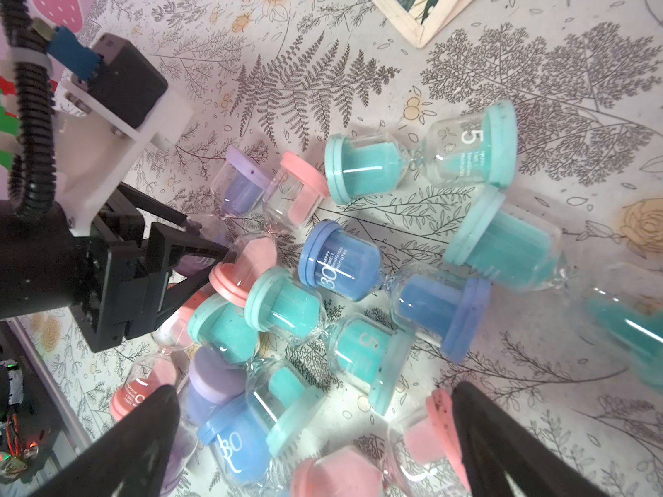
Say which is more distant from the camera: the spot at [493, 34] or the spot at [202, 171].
The spot at [202, 171].
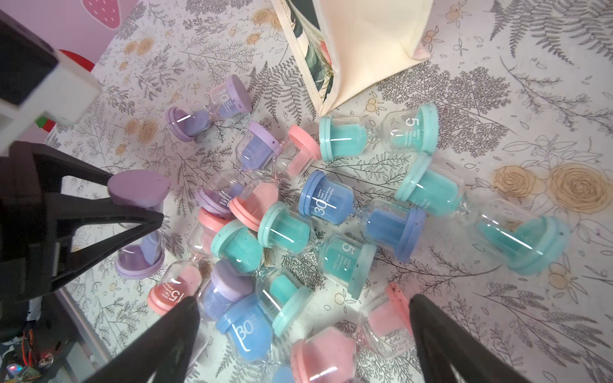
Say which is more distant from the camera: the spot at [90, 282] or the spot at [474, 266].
The spot at [90, 282].
